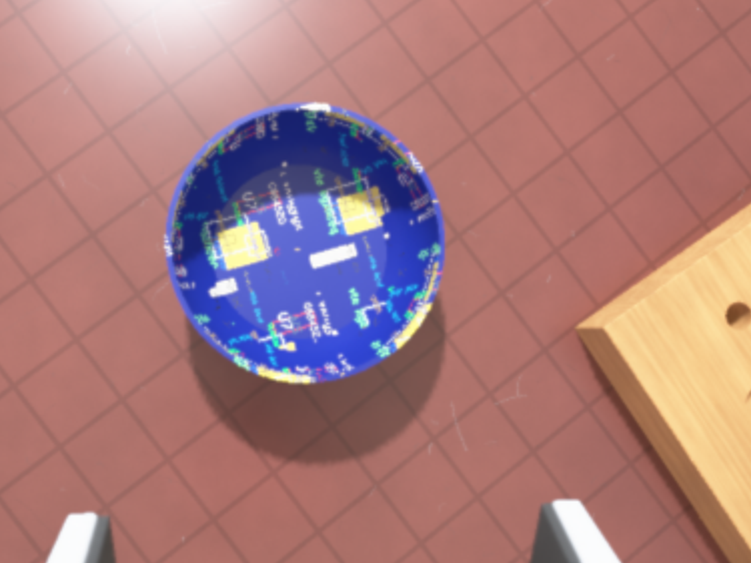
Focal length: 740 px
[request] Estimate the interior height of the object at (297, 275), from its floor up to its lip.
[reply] ~3.7 cm.
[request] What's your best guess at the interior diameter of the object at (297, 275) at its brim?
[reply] ~11.0 cm.
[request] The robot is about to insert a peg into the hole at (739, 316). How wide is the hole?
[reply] ~1.3 cm.
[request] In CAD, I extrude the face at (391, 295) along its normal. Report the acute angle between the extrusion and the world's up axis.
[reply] ~51 degrees.
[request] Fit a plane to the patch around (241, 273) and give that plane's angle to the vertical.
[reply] ~90 degrees.
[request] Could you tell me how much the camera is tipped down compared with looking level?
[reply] ~79 degrees.
